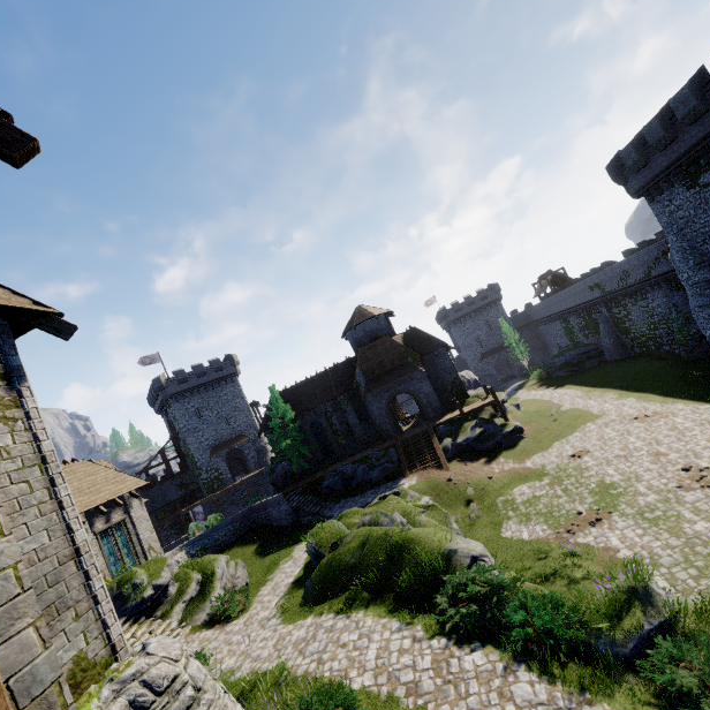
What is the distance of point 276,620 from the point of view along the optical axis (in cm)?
1435

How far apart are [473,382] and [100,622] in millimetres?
42672

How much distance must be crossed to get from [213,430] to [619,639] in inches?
1997

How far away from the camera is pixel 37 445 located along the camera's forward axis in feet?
19.0

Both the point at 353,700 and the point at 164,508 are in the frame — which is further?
the point at 164,508

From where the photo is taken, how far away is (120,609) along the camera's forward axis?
17.1 metres

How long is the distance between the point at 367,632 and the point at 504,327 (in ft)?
183

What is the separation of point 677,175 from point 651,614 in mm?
26586

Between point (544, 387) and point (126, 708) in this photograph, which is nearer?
point (126, 708)

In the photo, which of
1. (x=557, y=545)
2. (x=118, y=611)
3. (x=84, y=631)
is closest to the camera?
(x=84, y=631)

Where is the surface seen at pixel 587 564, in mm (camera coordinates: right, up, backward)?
(8477, -7643, -13438)

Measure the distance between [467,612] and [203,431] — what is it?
47.4 m

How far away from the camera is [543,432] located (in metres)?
29.6

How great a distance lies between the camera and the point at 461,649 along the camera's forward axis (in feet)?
30.4

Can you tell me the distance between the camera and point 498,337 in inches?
2640

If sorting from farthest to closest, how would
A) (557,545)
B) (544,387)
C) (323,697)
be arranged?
(544,387) > (557,545) > (323,697)

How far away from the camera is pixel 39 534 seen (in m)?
5.29

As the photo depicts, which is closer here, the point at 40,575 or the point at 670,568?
the point at 40,575

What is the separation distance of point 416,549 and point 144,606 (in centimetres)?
1322

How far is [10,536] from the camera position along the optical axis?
2.42 meters

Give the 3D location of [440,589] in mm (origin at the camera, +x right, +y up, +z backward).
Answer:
(2646, -7225, -11365)

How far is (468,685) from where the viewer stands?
27.2 feet

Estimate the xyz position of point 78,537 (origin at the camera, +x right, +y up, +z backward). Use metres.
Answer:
(-4.25, -2.82, -5.72)
